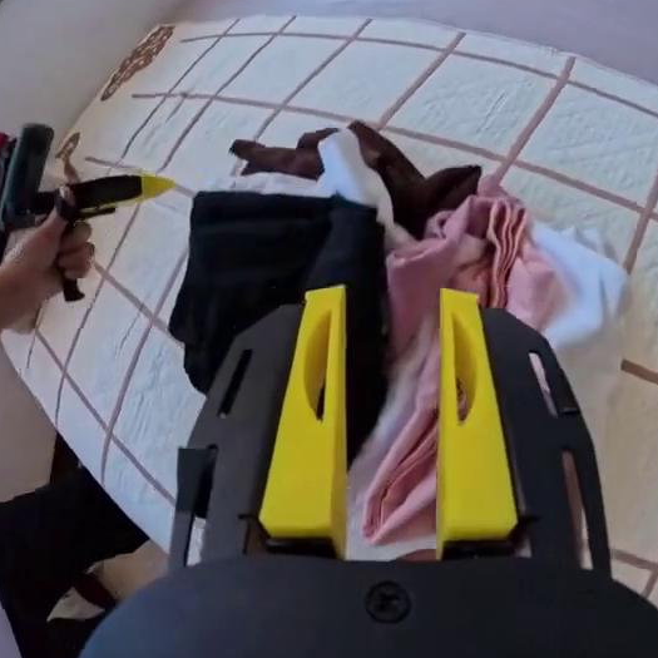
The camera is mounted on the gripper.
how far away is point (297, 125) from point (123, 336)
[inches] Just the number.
15.2
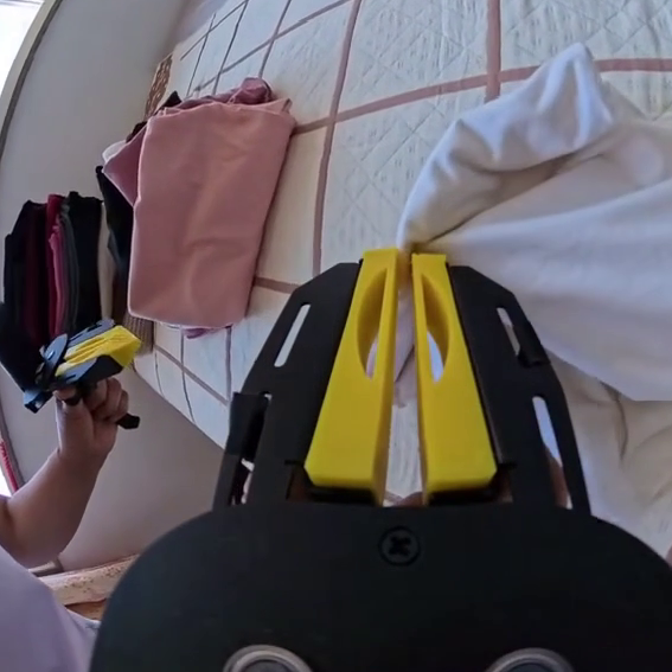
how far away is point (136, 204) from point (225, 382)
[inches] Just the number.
10.1
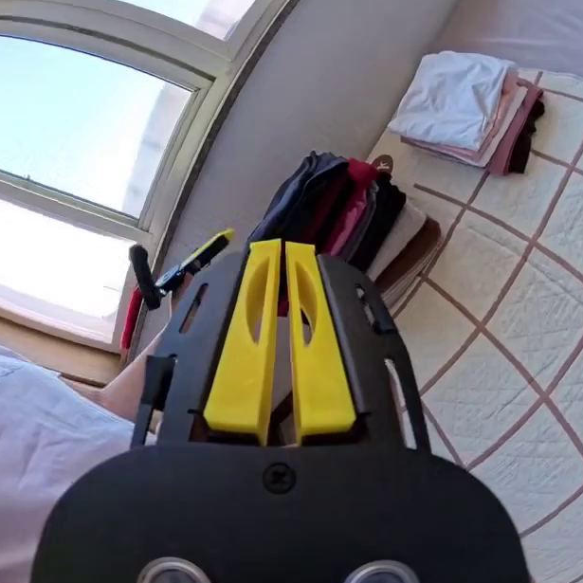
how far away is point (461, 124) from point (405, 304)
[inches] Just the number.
16.1
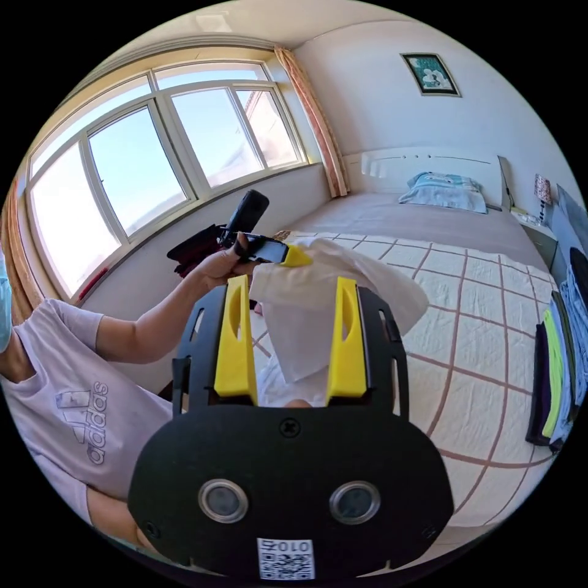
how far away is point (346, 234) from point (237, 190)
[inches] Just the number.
33.2
